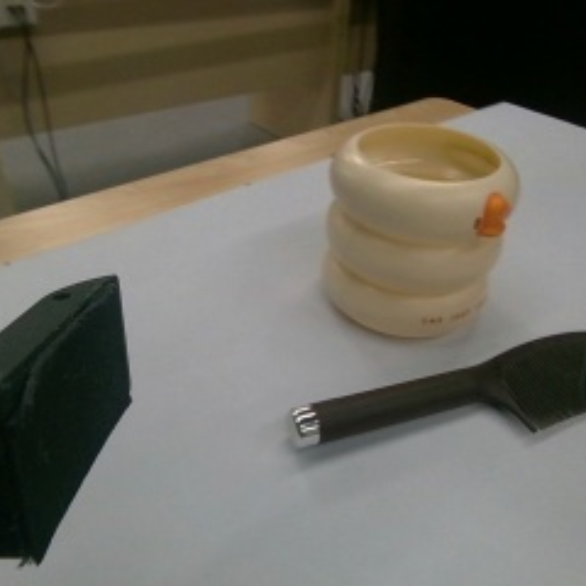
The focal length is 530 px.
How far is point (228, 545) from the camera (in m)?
0.211
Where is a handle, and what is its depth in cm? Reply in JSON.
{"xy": [387, 406], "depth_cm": 24.9}
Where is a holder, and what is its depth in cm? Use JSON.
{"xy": [418, 233], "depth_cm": 26.3}
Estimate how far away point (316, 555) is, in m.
0.210
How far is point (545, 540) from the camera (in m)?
0.217
